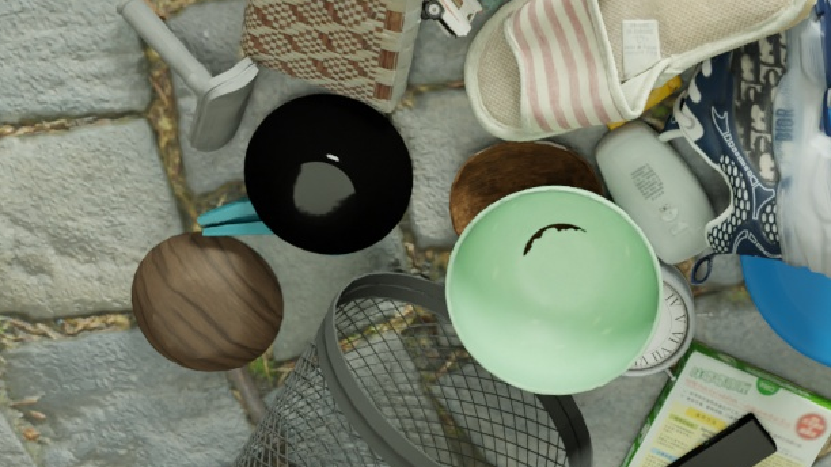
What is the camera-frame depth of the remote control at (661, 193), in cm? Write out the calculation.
Opposite edges: (608, 131), (704, 254)
Actual size parallel to the image plane ≈ 11.5 cm
Size in the image = √((704 - 608)² + (254 - 131)²) = 156 px
Focal length ≈ 1250 px
Distance from the camera = focal length · actual size / size in the image = 1250 · 11.5 / 156 = 92.1 cm
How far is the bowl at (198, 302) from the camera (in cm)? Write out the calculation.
Opposite edges: (131, 302), (284, 302)
Actual size parallel to the image plane ≈ 11.8 cm
Size in the image = 284 - 131 = 153 px
Distance from the camera = focal length · actual size / size in the image = 1250 · 11.8 / 153 = 96.4 cm
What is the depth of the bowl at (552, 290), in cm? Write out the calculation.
Opposite edges: (445, 290), (660, 290)
Actual size parallel to the image plane ≈ 15.3 cm
Size in the image = 660 - 445 = 215 px
Distance from the camera = focal length · actual size / size in the image = 1250 · 15.3 / 215 = 89.0 cm
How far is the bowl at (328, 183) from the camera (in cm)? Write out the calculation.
Opposite edges: (243, 174), (413, 174)
Actual size parallel to the image plane ≈ 12.1 cm
Size in the image = 413 - 243 = 170 px
Distance from the camera = focal length · actual size / size in the image = 1250 · 12.1 / 170 = 89.0 cm
